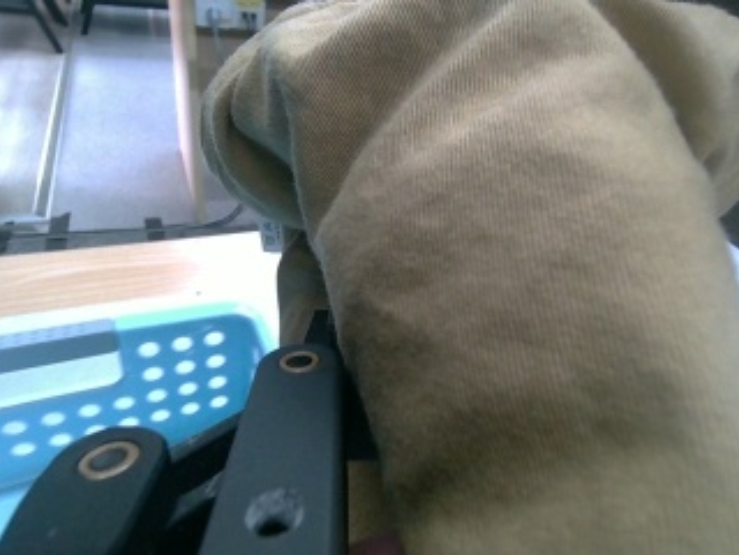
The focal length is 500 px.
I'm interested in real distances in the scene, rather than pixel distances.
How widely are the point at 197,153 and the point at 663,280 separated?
1.648m

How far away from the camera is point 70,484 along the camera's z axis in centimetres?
6.1

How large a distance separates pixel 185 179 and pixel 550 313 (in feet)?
6.436

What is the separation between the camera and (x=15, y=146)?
189.9 cm

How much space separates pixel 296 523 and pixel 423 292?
3.4 cm

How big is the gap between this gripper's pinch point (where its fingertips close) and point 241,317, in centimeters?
16.8

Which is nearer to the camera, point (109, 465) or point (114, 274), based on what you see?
point (109, 465)

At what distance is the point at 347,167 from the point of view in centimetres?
8.3

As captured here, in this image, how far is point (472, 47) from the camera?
0.231ft

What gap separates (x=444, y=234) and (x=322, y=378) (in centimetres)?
2.9

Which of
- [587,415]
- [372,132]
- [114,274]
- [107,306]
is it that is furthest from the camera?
[114,274]

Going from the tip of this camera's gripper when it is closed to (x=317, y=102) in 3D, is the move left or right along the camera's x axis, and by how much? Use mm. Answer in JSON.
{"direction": "left", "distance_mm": 25}

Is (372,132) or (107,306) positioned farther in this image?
(107,306)

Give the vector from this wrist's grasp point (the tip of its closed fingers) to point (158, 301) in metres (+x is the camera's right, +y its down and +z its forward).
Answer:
(-0.173, 0.016, 0.272)

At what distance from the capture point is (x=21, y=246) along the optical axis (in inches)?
57.31

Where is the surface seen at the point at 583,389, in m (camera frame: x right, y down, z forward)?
(0.026, 0.014, 0.059)

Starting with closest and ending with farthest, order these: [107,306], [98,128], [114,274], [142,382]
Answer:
1. [142,382]
2. [107,306]
3. [114,274]
4. [98,128]

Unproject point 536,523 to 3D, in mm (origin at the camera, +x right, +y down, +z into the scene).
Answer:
(20, 30, 60)

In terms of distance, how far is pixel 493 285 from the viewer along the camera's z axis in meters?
0.066

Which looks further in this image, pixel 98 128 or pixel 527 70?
pixel 98 128

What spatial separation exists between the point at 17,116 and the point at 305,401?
253.8 centimetres

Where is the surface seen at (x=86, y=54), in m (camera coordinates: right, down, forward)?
(-1.510, -1.195, 2.771)

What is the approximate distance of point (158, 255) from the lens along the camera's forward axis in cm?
44.5

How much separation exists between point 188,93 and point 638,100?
61.08 inches

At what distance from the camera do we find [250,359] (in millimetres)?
266

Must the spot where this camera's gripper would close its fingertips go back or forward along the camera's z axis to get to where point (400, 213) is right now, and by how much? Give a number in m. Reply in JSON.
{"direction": "back", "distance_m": 0.037}

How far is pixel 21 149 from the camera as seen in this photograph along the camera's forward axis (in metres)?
1.885
